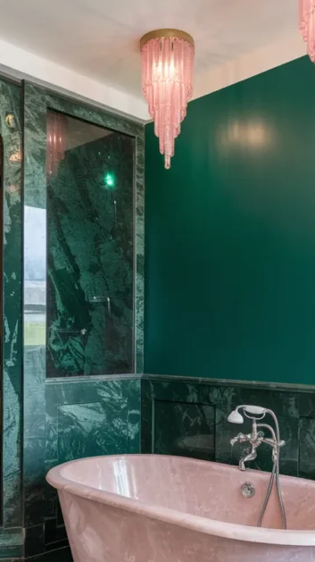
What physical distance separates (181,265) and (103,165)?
82cm

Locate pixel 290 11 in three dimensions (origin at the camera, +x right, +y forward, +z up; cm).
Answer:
(63, 284, 127)

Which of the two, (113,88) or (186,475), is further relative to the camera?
(113,88)

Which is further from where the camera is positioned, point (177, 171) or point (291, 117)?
point (177, 171)

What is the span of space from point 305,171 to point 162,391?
157 centimetres

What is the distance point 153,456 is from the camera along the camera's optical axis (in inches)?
118

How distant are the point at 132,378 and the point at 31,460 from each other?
35.5 inches

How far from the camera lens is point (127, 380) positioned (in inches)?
142

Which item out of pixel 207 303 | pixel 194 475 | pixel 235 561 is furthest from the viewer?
pixel 207 303

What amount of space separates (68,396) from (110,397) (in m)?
0.34

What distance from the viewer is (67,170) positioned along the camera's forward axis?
3.45 metres

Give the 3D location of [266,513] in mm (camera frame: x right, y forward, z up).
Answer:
(515, 2517, -1091)

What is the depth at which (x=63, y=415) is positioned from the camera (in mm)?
3219

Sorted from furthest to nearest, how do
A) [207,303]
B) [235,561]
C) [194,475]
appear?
1. [207,303]
2. [194,475]
3. [235,561]

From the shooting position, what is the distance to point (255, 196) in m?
3.17

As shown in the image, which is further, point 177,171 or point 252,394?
point 177,171

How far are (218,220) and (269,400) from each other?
1.11m

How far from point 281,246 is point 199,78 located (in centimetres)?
123

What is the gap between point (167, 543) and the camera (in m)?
2.04

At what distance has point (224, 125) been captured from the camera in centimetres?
339

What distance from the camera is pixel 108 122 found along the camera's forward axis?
12.1ft

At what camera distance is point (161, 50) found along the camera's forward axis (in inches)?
116

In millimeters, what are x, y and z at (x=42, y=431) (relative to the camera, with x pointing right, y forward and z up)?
(-666, 3085, -872)
